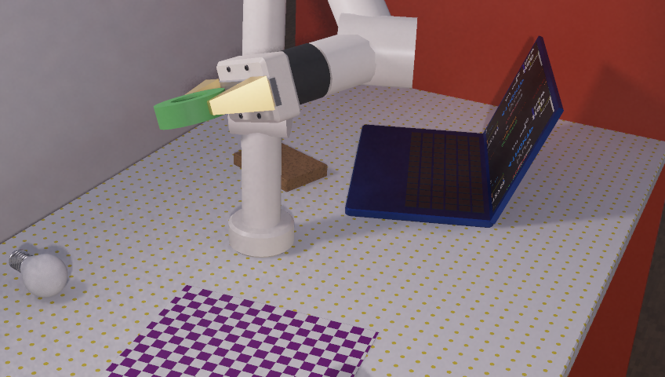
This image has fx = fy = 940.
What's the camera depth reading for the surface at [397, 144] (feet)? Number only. 5.0
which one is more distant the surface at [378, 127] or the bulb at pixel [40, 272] surface at [378, 127]
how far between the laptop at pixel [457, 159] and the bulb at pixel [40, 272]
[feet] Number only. 2.2
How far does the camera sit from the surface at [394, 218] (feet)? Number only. 4.3
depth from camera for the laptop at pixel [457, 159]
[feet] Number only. 4.8
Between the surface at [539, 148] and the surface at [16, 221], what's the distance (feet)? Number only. 2.5
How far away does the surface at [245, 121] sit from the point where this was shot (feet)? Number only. 2.7
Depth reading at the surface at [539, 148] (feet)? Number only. 4.1
